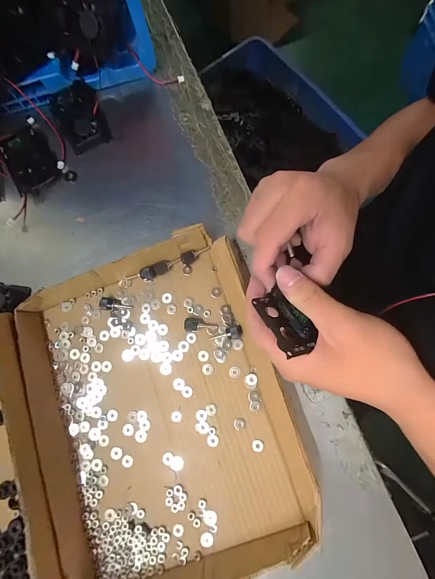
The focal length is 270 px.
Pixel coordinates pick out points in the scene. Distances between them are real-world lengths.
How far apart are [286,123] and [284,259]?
970mm

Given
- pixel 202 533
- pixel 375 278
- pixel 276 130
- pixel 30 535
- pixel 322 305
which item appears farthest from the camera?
pixel 276 130

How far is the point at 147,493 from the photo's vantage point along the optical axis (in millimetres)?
277

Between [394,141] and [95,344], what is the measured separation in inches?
14.91

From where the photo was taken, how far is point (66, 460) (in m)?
0.282

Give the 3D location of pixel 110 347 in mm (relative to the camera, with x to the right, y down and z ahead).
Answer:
(-123, 67, 306)

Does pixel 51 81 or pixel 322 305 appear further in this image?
pixel 51 81

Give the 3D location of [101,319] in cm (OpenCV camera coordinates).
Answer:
(-13.6, 3.6, 31.4)

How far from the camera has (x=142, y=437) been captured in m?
0.287

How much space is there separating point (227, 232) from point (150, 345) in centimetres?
16.1

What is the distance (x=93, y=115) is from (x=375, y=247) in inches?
15.54

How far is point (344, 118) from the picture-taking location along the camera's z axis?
85.5cm

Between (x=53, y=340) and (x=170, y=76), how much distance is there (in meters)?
0.382

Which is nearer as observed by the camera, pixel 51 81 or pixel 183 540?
pixel 183 540

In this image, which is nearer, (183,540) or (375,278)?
(183,540)

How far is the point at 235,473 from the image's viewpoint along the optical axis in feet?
0.890

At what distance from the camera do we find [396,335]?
0.170 metres

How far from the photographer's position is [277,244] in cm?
19.6

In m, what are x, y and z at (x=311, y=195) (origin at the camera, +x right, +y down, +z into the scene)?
(0.065, -0.065, 0.183)

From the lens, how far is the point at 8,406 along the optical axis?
25.6 centimetres

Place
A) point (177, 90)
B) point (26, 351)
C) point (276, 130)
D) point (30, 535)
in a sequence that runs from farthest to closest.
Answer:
1. point (276, 130)
2. point (177, 90)
3. point (26, 351)
4. point (30, 535)

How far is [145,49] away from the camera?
0.349m

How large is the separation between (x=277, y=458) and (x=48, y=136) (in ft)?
1.598
